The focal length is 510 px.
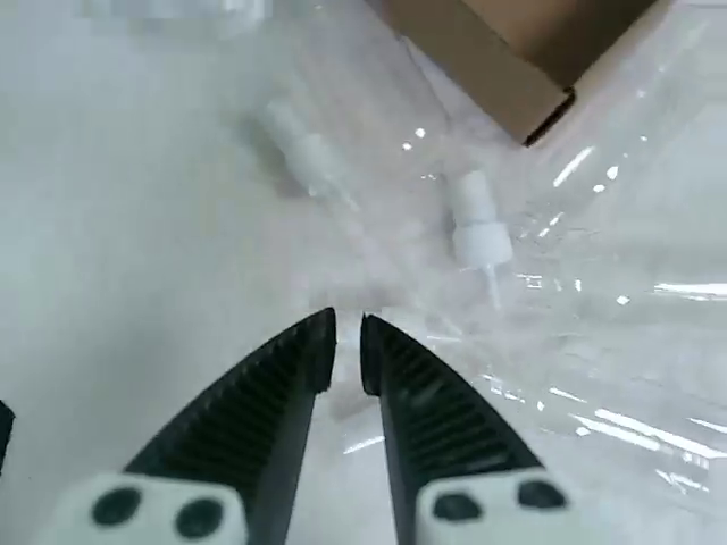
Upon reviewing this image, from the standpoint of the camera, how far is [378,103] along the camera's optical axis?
0.824 ft

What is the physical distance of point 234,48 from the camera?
9.98 inches

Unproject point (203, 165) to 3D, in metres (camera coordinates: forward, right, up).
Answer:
(0.245, -0.081, 0.051)

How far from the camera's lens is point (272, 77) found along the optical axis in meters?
0.252

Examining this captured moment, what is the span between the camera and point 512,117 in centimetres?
23.3

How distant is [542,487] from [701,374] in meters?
0.202

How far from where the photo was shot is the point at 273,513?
0.088 metres

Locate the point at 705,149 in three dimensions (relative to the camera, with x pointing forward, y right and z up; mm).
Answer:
(253, 164, 61)

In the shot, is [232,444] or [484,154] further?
[484,154]

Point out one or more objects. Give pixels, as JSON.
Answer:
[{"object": "box", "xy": [512, 45]}]

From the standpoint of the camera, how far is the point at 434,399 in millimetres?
105

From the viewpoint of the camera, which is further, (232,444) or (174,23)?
(174,23)

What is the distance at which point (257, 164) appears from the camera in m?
0.246

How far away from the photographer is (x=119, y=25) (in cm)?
25.4

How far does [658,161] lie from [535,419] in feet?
0.453

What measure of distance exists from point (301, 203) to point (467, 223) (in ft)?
0.260

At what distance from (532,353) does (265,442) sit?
0.172 m

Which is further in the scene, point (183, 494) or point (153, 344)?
point (153, 344)
